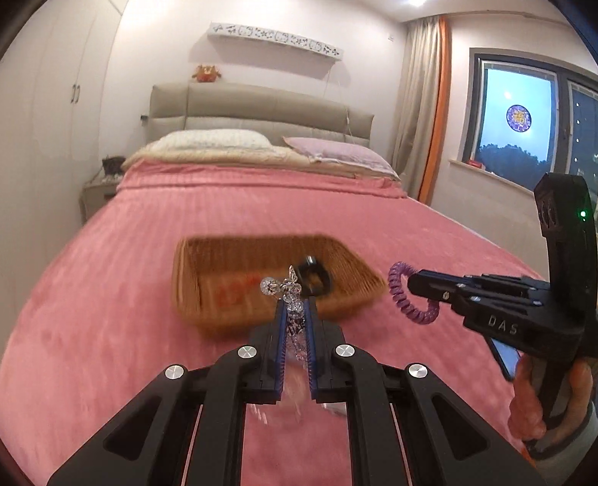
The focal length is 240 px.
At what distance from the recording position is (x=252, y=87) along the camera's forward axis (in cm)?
147.8

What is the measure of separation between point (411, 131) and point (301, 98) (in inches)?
45.78

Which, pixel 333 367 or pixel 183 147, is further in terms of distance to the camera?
pixel 183 147

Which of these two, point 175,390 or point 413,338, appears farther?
point 413,338

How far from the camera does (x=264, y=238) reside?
1.311ft

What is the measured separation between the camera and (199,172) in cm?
100.9

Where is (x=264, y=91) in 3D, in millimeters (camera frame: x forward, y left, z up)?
(1509, 263, 1151)

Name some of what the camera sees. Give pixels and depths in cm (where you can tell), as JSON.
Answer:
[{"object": "coil band", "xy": [403, 294]}, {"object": "wicker basket", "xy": [206, 263], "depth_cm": 36.3}]

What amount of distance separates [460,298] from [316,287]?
0.237m

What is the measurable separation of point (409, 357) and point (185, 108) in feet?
5.974

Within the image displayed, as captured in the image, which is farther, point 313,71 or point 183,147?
point 313,71

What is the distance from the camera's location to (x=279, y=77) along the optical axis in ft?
5.315

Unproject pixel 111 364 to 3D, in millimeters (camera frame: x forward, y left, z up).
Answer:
(177, 216, -138)

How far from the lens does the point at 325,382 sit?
70 mm

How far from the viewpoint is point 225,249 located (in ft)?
1.233

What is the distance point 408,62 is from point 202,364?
293.2 centimetres

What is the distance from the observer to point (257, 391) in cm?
6.5

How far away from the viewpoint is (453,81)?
1.464 m
